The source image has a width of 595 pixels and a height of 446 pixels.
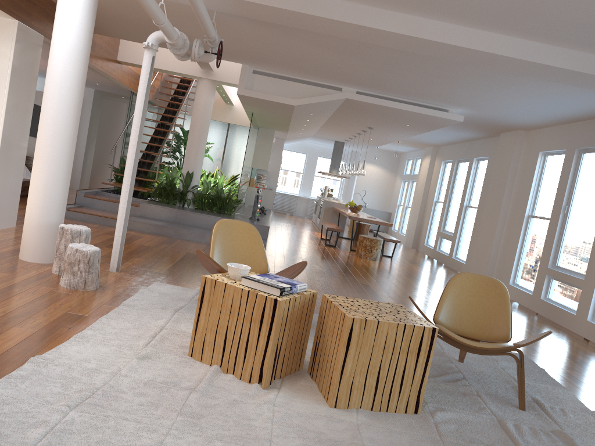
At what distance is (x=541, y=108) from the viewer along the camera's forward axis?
22.1 feet

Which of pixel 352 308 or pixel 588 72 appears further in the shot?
pixel 588 72

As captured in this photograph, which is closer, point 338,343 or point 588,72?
point 338,343

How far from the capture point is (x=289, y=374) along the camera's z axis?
3137 millimetres

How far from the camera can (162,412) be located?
7.87ft

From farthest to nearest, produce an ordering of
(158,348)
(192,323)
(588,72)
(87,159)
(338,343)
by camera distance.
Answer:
(87,159) → (588,72) → (192,323) → (158,348) → (338,343)

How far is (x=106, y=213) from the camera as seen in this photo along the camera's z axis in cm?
785

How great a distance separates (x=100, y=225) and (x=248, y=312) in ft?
17.4

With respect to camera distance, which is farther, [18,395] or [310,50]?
[310,50]

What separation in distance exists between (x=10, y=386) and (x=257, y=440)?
1.16 metres

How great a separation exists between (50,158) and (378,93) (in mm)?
4919

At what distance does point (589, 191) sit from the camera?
6.69 meters

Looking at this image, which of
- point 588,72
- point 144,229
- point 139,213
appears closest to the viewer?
point 588,72

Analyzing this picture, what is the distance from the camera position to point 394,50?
17.7 ft

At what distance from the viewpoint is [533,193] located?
807 cm

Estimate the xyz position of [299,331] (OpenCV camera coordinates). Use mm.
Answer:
(12, 660, 3140)

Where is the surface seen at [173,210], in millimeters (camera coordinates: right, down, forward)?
(-1982, -200, 8231)

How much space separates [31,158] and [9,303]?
938cm

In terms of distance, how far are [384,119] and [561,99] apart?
3395 mm

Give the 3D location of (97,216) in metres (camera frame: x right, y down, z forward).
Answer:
(-2.95, -0.10, 7.60)

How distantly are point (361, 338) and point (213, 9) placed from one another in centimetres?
359

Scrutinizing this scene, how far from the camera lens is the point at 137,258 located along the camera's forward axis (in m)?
5.73

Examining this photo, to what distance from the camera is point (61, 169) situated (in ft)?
15.3
